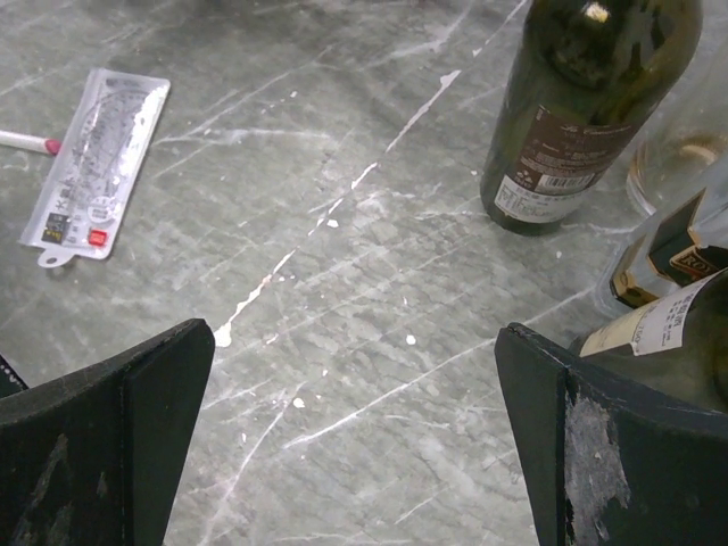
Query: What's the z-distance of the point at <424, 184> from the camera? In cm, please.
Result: 40.2 cm.
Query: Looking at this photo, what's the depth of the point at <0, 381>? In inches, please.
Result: 15.4 in.
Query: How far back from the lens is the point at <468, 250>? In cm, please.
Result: 38.4 cm.
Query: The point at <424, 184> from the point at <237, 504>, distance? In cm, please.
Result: 27.9 cm.
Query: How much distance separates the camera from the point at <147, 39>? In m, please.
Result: 0.469 m.
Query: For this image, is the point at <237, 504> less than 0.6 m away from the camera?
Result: Yes.
